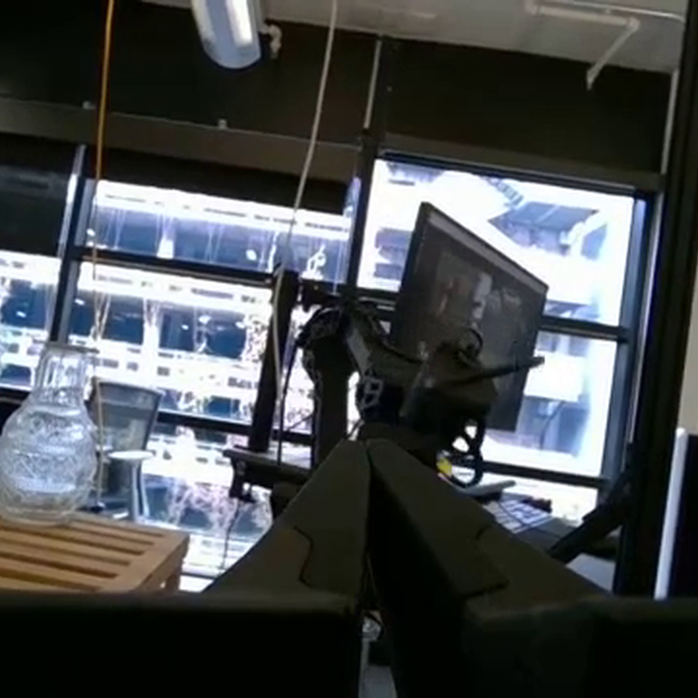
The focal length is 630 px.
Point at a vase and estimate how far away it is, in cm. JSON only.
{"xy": [45, 454], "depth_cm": 45.6}
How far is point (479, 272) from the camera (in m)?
1.24
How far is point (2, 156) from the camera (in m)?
3.24
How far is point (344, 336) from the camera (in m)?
0.80
